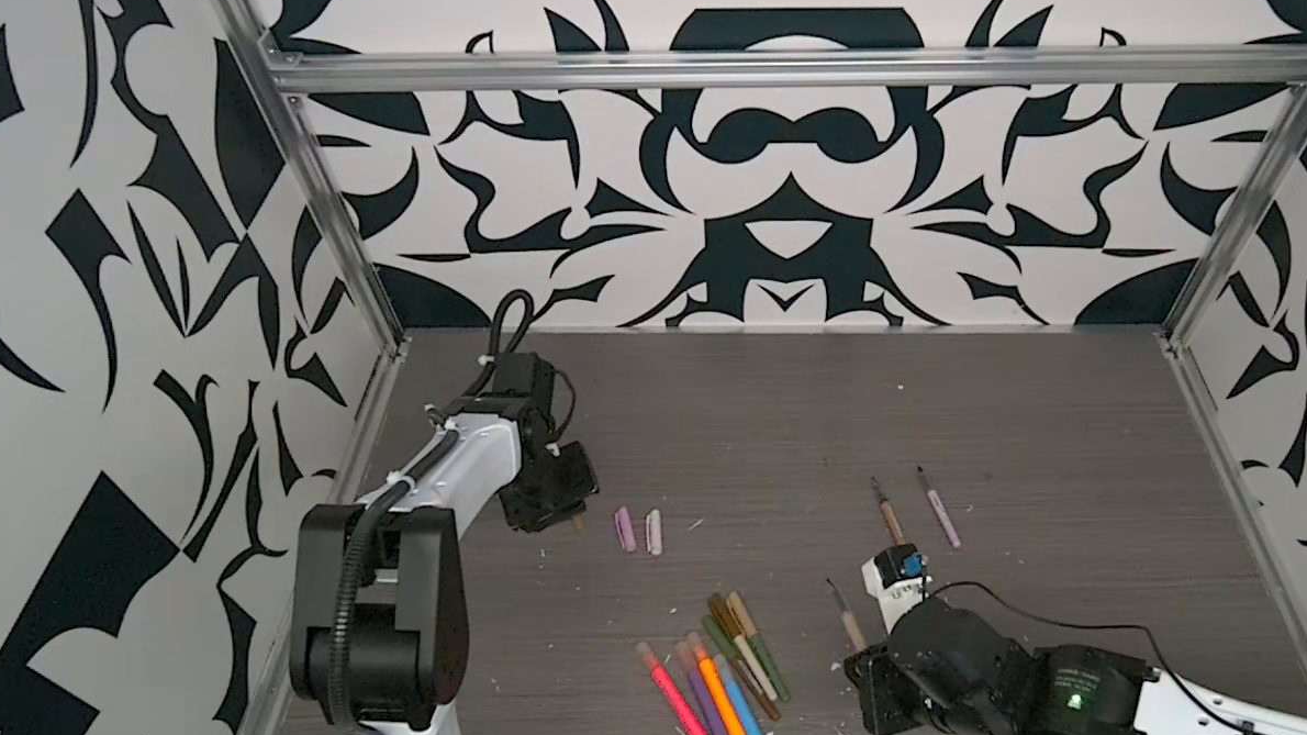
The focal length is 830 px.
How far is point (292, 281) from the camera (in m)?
1.034
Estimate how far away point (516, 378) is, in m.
0.802
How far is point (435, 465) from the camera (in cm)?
60.1
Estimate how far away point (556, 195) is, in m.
1.101
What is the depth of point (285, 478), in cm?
101.6
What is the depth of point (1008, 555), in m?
0.998
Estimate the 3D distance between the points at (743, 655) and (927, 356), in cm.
55.8
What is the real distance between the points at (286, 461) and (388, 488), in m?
0.554
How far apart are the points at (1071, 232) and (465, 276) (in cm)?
85.7
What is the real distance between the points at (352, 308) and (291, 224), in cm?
17.4
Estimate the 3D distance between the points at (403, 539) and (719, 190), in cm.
71.4
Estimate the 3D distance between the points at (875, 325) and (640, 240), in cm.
38.0
